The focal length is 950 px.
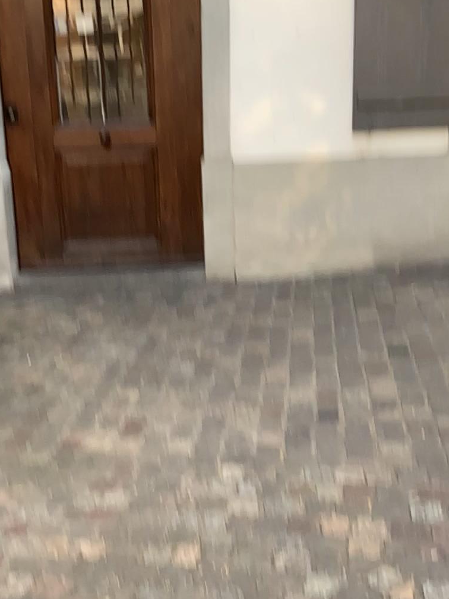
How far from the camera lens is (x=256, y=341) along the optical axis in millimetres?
4317

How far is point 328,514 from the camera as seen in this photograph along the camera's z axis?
278 centimetres

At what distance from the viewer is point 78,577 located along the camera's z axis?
252cm

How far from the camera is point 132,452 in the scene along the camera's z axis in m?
3.27

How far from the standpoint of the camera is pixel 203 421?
3492 mm

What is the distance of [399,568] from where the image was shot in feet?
8.20

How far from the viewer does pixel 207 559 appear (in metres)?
2.58

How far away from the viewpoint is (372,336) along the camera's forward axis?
426 centimetres

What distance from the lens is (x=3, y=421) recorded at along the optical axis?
3.58 metres
